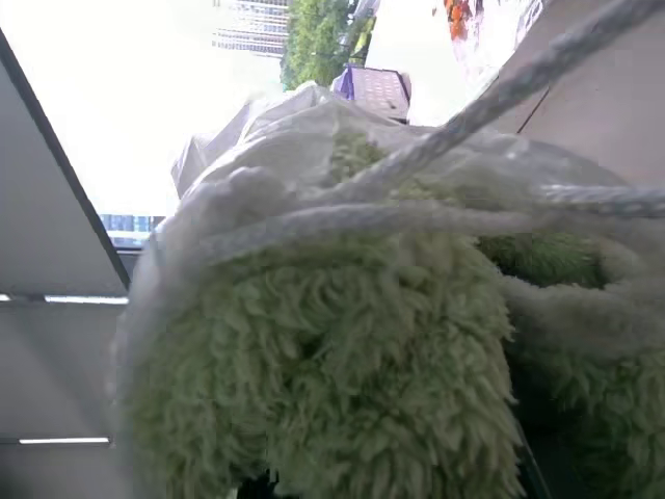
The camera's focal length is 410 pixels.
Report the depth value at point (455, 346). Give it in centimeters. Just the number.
6.1
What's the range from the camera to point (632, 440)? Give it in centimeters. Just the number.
6.6
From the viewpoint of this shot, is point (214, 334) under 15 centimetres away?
Yep.
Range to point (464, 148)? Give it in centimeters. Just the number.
7.7
